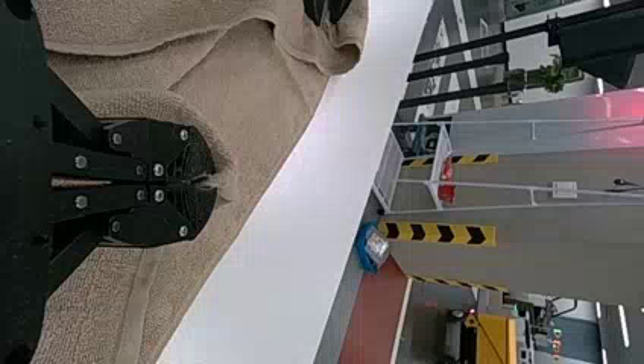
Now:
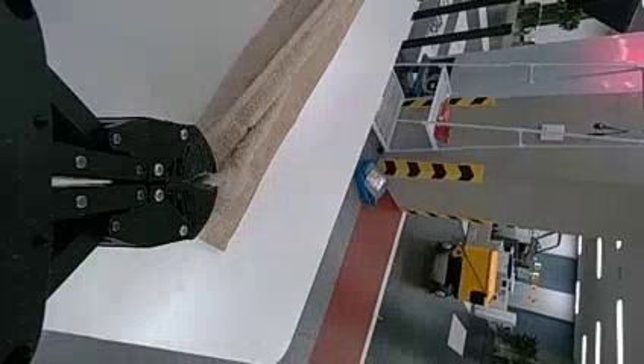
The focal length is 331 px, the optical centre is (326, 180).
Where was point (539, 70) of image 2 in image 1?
[541, 126]
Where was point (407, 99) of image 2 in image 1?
[407, 158]
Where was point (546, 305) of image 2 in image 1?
out of view
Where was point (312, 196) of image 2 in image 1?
[290, 291]
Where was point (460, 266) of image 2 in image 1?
[475, 337]
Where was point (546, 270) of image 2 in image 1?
[566, 337]
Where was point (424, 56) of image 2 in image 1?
[421, 116]
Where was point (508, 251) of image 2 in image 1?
[522, 316]
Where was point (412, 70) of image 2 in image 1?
[410, 129]
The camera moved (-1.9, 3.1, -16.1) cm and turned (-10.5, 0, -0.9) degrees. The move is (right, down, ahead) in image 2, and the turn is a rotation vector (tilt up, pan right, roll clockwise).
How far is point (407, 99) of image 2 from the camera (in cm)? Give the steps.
Same point in image 1: (407, 158)
Lens distortion: small
Without the rotation = (407, 158) rotated by (10.5, 0, 0.9) degrees = (410, 97)
Shift in x = 410 - 407 = 3 px, too small to triangulate
Estimated depth ≈ 283.8 cm
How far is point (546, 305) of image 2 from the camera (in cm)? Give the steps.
Same point in image 1: out of view, so can't triangulate
Estimated depth ≈ 1254.0 cm
